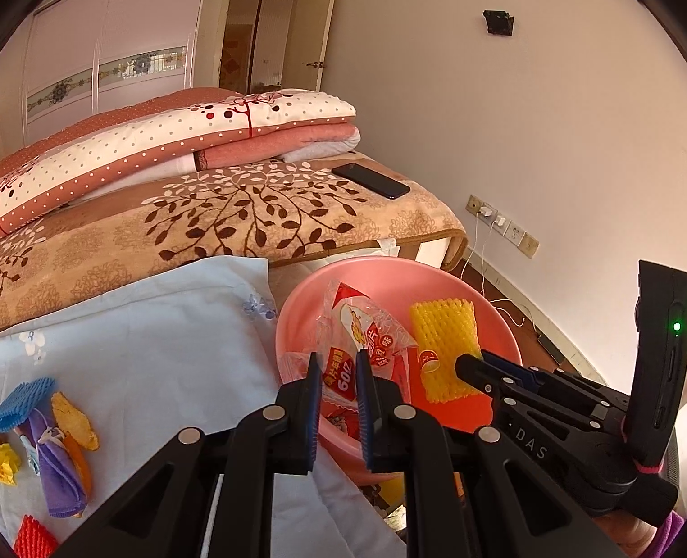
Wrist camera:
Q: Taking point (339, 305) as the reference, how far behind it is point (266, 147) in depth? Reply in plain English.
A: The depth gap between point (339, 305) and the farther point (266, 147) is 36.3 cm.
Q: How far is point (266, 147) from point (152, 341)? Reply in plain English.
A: distance from point (266, 147) to point (152, 341) is roughly 44.7 cm
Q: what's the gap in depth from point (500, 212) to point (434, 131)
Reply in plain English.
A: The camera's distance to point (434, 131) is greater than its distance to point (500, 212) by 19.4 cm.
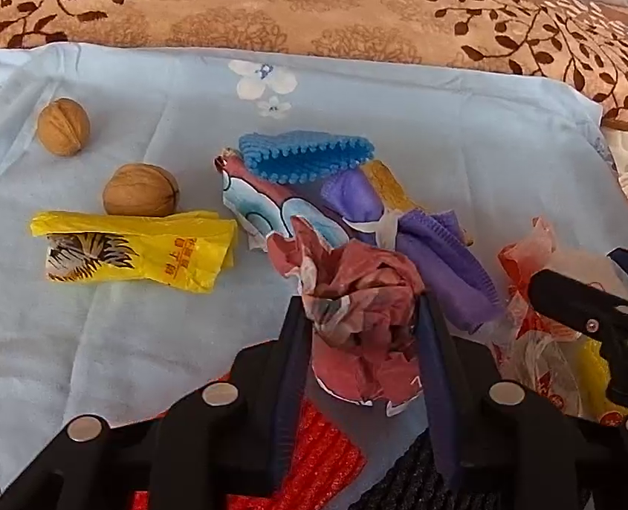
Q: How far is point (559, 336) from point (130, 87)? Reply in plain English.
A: distance from point (559, 336) to point (130, 87) is roughly 30.2 cm
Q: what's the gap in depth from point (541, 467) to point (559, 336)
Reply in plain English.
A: The camera's distance to point (559, 336) is greater than its distance to point (541, 467) by 13.7 cm.
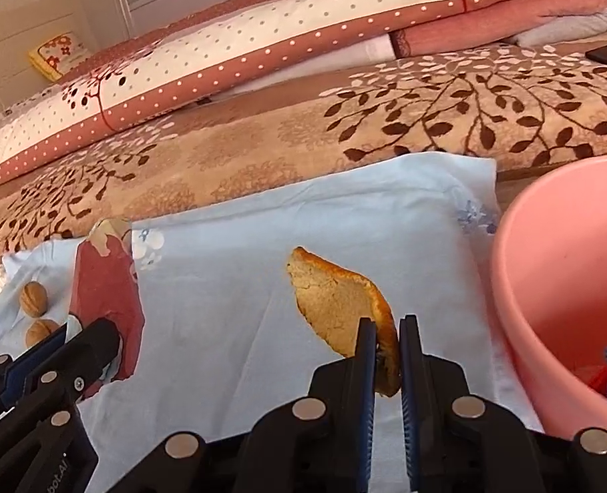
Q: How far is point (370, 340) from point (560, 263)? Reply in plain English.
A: distance from point (370, 340) to point (560, 263) is roughly 20.8 cm
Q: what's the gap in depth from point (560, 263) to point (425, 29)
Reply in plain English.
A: The camera's distance to point (425, 29) is greater than its distance to point (560, 263) by 27.0 cm.
